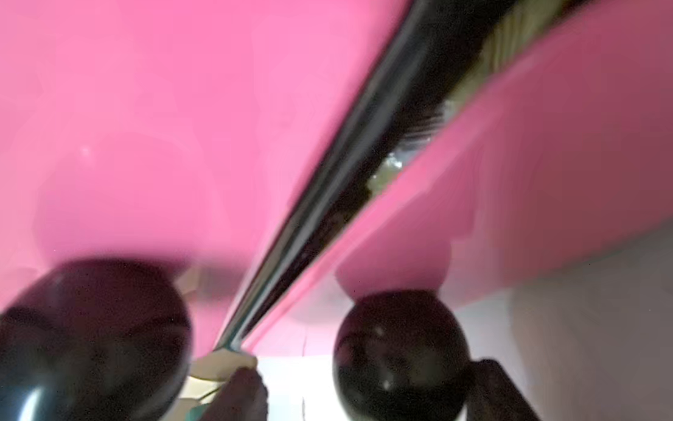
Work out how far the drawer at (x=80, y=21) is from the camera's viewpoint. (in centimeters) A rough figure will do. 4 centimeters
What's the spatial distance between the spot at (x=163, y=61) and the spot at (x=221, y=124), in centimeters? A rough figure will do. 1 centimeter
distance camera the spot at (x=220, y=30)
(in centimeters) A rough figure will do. 4 centimeters
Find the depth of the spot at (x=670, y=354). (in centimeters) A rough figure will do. 7 centimeters
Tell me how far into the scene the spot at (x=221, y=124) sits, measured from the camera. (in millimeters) 50 millimeters
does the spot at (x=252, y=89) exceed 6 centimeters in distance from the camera no
